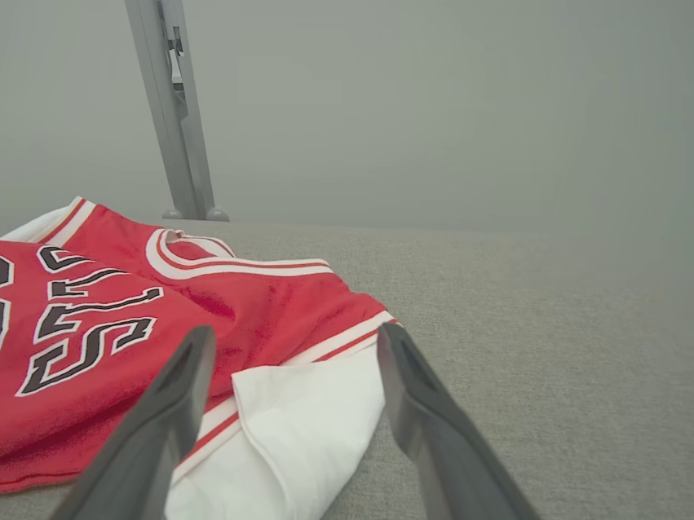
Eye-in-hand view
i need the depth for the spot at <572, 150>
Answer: 22.9 in, roughly.
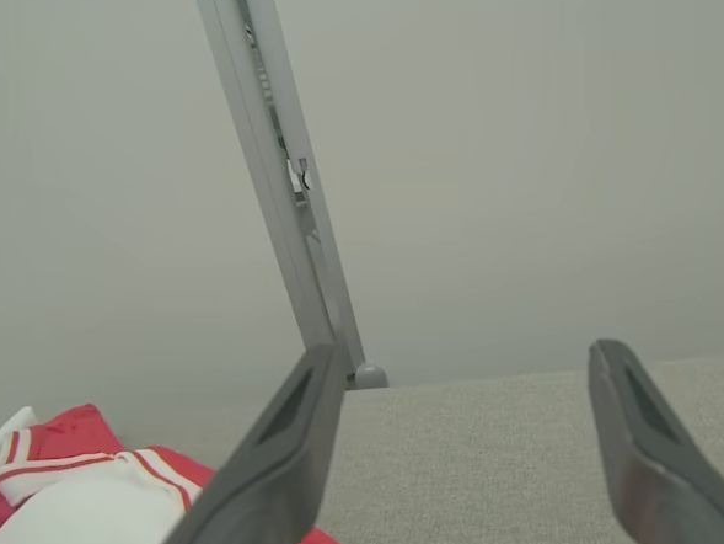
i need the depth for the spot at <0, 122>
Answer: 29.2 in, roughly.
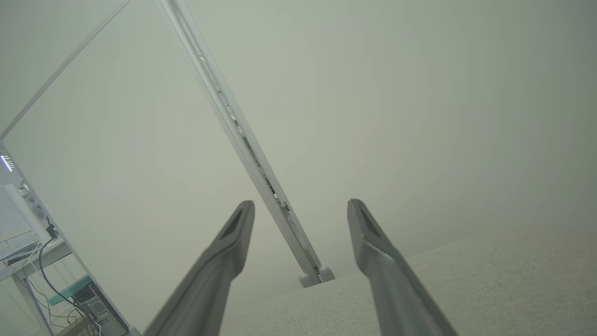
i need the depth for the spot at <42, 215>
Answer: 43.6 in, roughly.
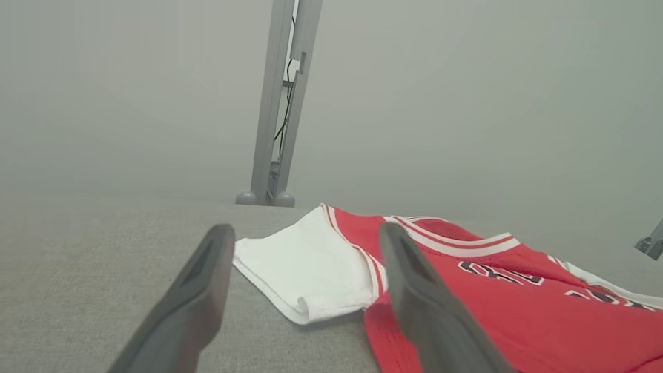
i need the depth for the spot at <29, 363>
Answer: 6.9 in, roughly.
